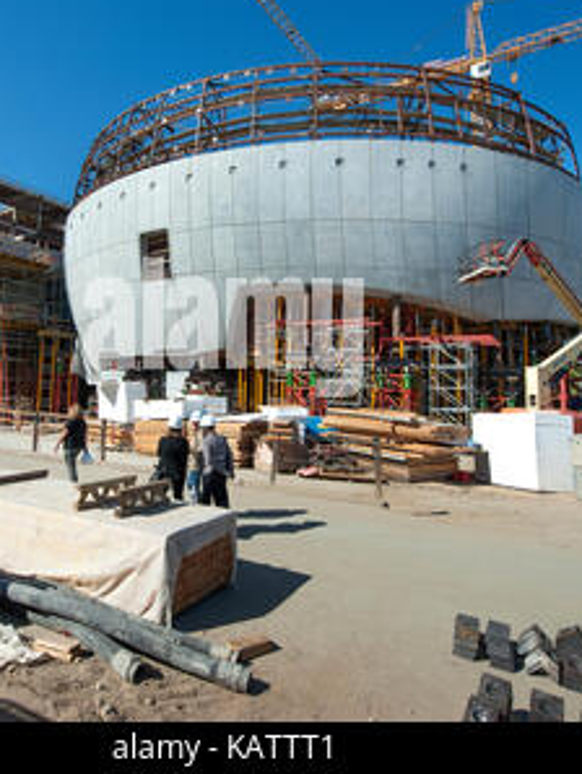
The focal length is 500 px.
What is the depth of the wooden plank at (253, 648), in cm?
368.2
